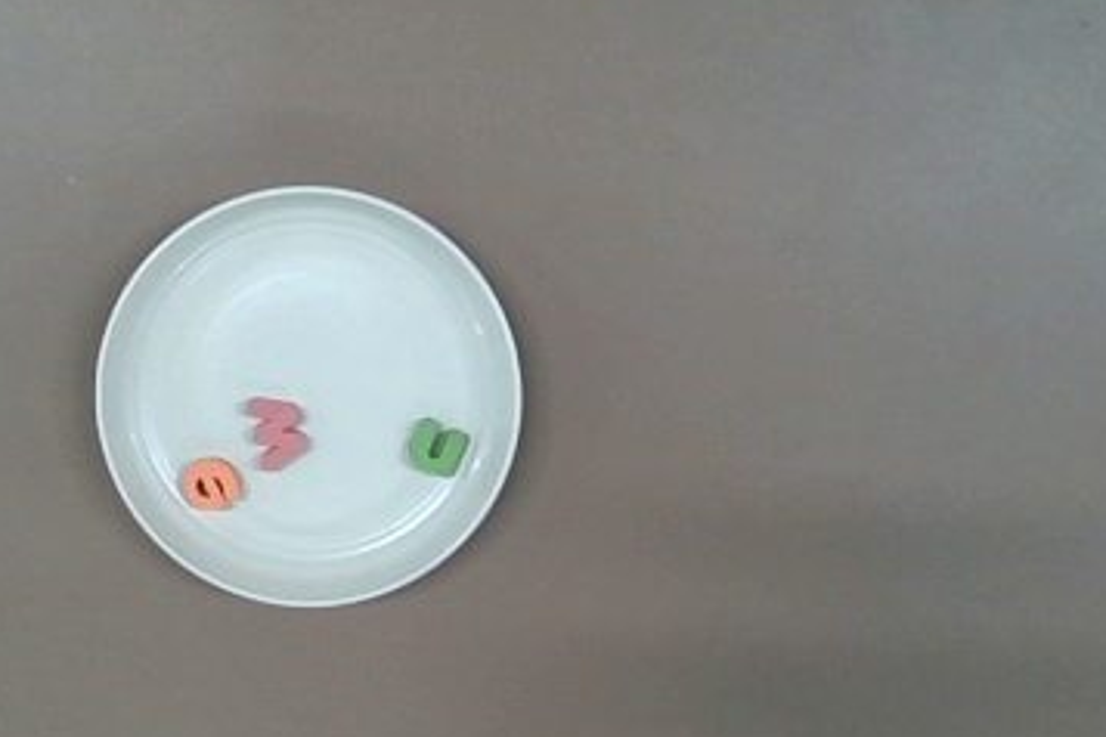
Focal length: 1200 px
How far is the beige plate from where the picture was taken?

56.9 centimeters

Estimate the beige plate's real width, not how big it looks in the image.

20.0 centimeters

